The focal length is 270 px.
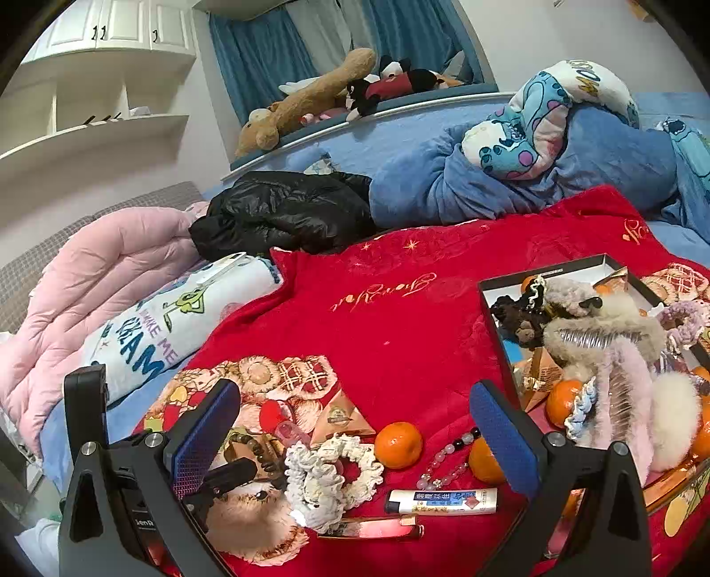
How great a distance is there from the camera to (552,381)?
17.1cm

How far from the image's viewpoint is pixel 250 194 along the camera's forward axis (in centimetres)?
78.9

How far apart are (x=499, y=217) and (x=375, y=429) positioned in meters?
0.592

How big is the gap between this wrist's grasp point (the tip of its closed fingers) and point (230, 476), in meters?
0.119

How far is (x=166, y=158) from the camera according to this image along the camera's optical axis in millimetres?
1278

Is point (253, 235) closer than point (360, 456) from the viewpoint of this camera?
No

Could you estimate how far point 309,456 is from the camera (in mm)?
177

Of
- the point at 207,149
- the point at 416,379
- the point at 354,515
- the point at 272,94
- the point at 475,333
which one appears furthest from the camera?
the point at 272,94

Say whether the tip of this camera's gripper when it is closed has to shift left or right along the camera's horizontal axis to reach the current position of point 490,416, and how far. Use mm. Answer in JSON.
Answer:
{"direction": "right", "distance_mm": 51}

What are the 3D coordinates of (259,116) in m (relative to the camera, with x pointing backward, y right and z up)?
(-1.213, -0.531, 1.048)

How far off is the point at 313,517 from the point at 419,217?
716mm

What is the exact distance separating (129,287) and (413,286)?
3.487 feet

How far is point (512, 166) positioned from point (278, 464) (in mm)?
732

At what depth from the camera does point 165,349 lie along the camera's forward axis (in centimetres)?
44.5

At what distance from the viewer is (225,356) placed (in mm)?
404

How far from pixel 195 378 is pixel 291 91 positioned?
1.837 meters

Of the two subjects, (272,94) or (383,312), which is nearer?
(383,312)

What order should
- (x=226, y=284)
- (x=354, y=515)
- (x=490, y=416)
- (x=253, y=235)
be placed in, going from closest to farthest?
(x=490, y=416)
(x=354, y=515)
(x=226, y=284)
(x=253, y=235)

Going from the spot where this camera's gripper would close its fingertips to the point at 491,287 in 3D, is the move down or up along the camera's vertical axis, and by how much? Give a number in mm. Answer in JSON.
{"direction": "up", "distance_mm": 55}

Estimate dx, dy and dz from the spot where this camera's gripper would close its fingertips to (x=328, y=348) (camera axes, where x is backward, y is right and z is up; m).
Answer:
(-0.244, -0.036, -0.028)

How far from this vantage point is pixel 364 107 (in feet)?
3.265

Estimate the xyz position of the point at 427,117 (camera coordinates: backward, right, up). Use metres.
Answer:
(-0.984, 0.329, 0.822)

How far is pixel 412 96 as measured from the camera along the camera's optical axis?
3.082 ft

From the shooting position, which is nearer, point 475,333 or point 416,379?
point 416,379

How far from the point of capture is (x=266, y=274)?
0.563m

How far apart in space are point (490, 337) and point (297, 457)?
0.240 m

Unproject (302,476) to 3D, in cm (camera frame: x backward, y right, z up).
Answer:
(-19.1, -4.3, -14.5)
